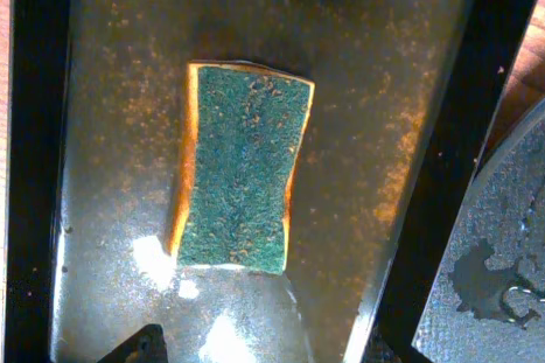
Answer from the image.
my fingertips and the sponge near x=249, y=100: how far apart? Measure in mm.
~98 millimetres.
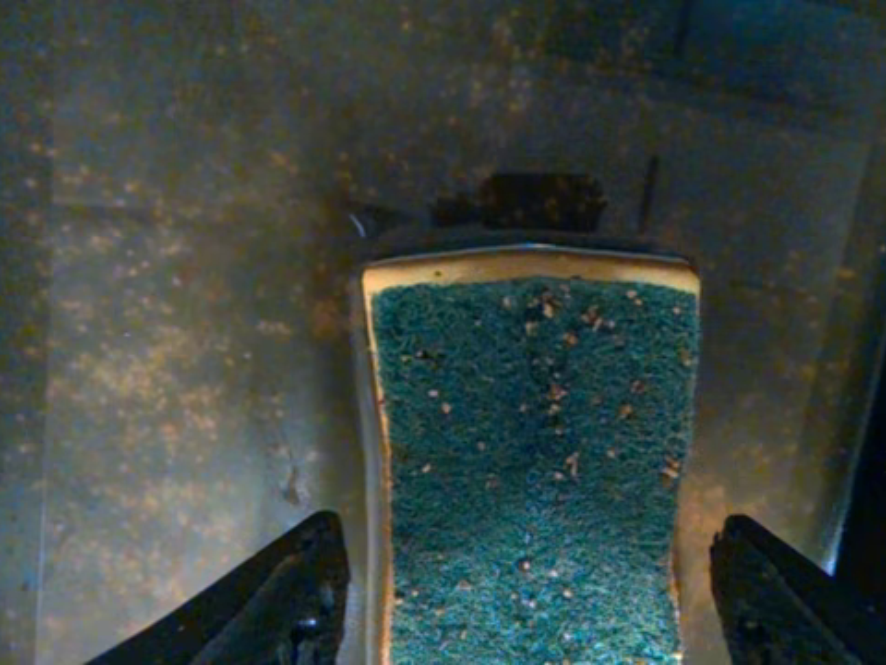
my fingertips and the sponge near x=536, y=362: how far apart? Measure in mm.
~31 millimetres.
